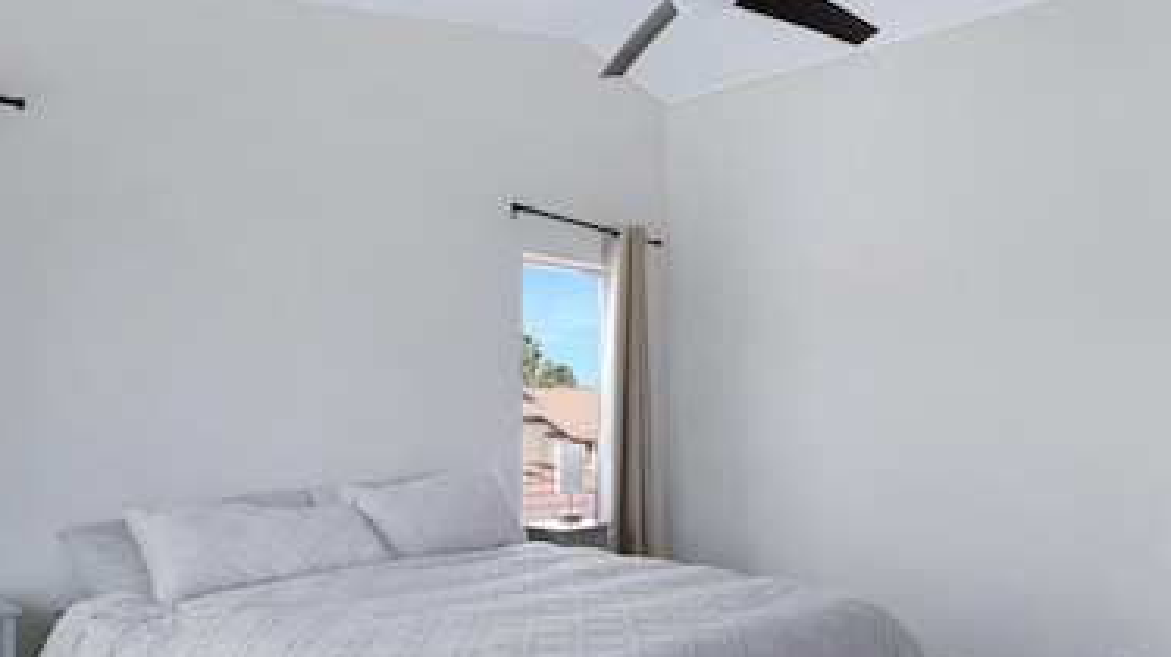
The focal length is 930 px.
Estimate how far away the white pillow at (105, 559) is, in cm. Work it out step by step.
Edges: (58, 533), (152, 596)
True size ≈ 35.9 cm
Apparent size = √((152 − 58)² + (596 − 533)²) = 113 px
Depth = focal length × true size ÷ apparent size = 930 × 35.9 ÷ 113 = 295.5 cm
